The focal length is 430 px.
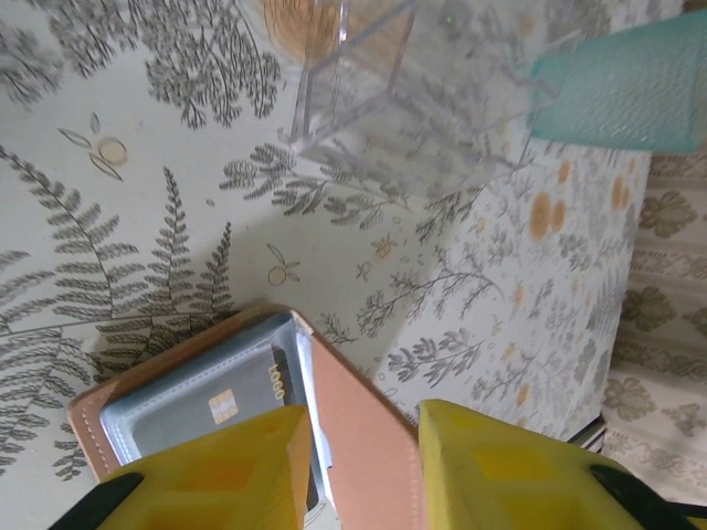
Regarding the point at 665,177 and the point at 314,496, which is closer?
the point at 314,496

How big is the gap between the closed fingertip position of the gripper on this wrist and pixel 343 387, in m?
0.05

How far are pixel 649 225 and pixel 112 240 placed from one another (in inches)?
28.11

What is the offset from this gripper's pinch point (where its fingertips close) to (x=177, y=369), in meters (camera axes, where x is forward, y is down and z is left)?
(0.043, -0.001, 0.059)

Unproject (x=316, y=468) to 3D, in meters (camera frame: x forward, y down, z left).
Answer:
(0.162, 0.077, 0.015)

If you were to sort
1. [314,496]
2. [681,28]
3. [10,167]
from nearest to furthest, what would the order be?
1. [10,167]
2. [314,496]
3. [681,28]

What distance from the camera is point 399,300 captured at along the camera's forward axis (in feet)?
0.77

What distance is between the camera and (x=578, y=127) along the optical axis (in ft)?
0.90

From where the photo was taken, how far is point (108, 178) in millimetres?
126

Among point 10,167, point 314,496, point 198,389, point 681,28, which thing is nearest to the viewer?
point 10,167

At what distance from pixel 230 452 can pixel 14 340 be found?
0.09 metres

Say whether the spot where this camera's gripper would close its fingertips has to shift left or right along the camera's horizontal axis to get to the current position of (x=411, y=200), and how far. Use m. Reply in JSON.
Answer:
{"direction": "right", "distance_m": 0.027}

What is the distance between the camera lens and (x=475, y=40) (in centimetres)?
24.5

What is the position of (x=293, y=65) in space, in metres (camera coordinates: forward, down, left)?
(0.163, -0.076, 0.024)

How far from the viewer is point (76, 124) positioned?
118 mm

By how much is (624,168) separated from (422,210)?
1.300ft

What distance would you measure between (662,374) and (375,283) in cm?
60.7

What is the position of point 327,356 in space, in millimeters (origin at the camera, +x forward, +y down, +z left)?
(146, 31, 10)

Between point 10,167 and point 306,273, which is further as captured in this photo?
point 306,273

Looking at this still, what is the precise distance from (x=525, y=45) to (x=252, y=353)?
272mm

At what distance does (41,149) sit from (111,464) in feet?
0.30

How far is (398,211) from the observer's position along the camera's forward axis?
0.22 meters

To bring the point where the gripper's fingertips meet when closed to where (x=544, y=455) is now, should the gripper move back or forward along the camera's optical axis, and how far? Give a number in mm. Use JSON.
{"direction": "back", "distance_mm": 27}

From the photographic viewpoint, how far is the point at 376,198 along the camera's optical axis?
0.684 ft

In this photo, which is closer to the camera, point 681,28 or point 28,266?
point 28,266

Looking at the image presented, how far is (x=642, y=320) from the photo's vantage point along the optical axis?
2.090ft

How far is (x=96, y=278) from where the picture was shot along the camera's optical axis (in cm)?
12.8
